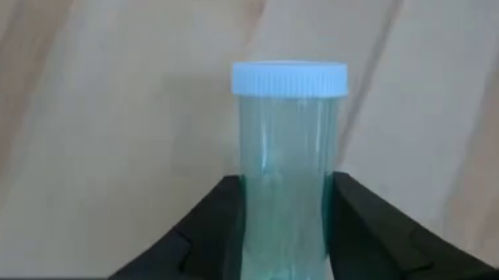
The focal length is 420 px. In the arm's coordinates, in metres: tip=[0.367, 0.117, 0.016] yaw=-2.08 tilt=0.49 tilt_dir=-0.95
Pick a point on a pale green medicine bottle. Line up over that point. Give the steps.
Pale green medicine bottle: at (288, 198)
Spot straight below the gripper: (280, 191)
Error right in the picture ≈ -0.002 m
Error up in the picture ≈ -0.001 m
Picture right, in the arm's axes = (cos(yaw), sin(yaw)) = (cos(-2.08), sin(-2.08)) = (-0.487, -0.873)
Picture up, in the arm's axes = (-sin(yaw), cos(yaw)) = (0.873, -0.487)
Move = error right · picture right + error up · picture up = -0.002 · (-0.487, -0.873) + (-0.001) · (0.873, -0.487) = (0.000, 0.002) m
Target = tip + move = (0.367, 0.117) + (0.000, 0.002) = (0.367, 0.119) m
Distance to move = √(0.000² + 0.002²) = 0.002 m
Already lined up (within 0.02 m)? 0.002 < 0.02, so yes
